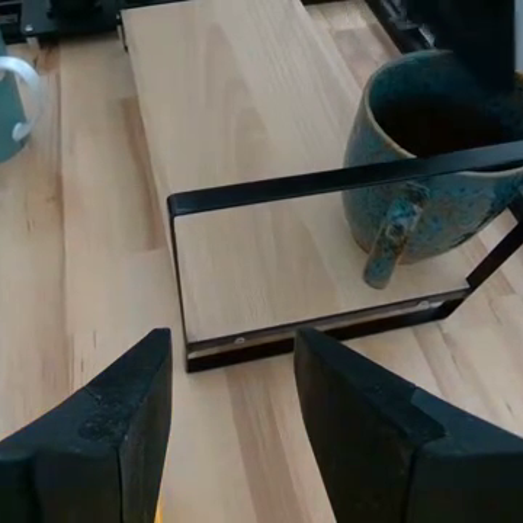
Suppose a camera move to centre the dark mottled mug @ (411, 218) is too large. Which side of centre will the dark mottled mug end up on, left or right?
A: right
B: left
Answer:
B
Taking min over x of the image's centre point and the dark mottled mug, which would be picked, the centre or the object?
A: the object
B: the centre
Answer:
B
